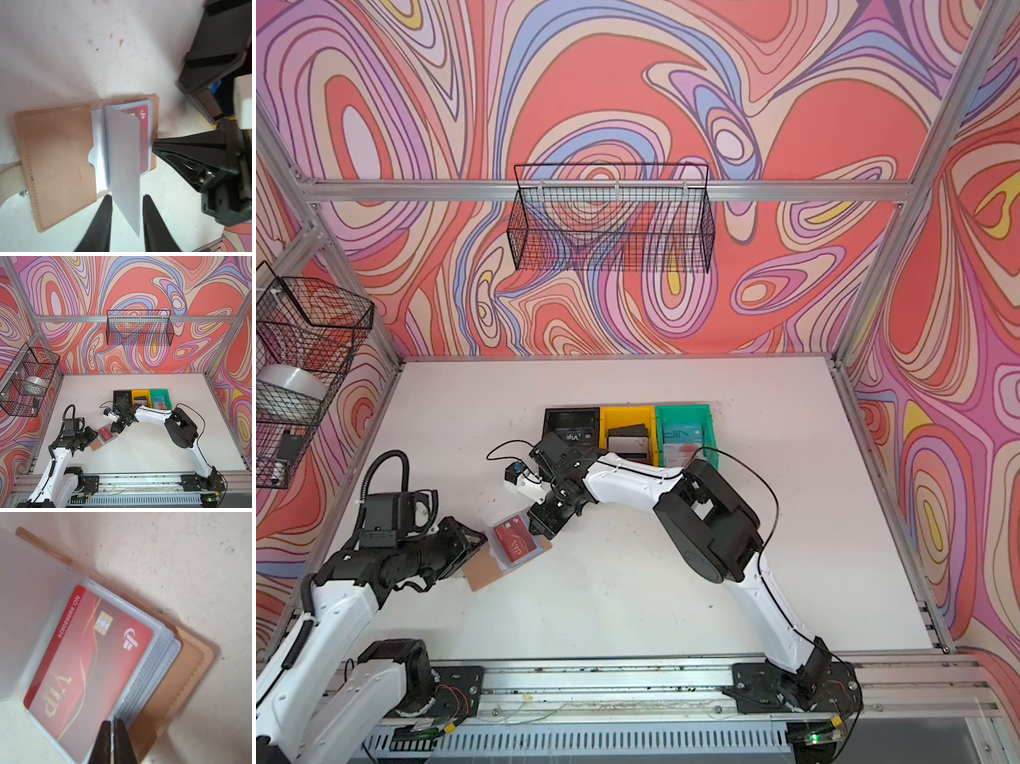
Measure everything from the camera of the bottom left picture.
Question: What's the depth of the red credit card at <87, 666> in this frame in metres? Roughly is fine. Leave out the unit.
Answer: 0.10

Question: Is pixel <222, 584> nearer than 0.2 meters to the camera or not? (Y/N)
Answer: Y

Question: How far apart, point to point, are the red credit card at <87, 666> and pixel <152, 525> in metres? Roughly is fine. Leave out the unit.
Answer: 0.08

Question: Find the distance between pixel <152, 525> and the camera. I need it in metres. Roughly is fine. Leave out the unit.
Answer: 0.10

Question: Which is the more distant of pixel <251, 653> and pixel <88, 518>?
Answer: pixel <88, 518>

